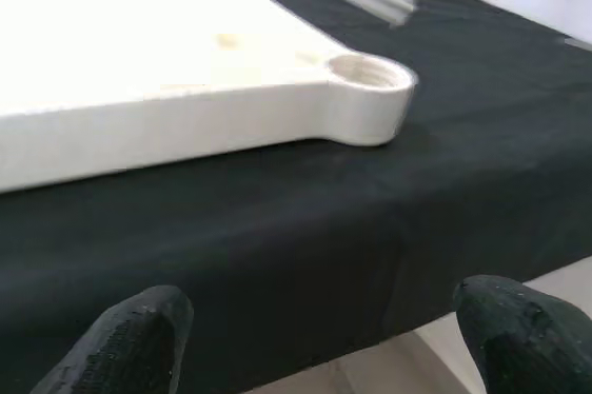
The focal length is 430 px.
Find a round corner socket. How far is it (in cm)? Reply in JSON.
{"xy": [371, 89], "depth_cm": 23.6}
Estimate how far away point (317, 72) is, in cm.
23.9
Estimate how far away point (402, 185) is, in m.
0.236
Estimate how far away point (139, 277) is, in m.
0.177
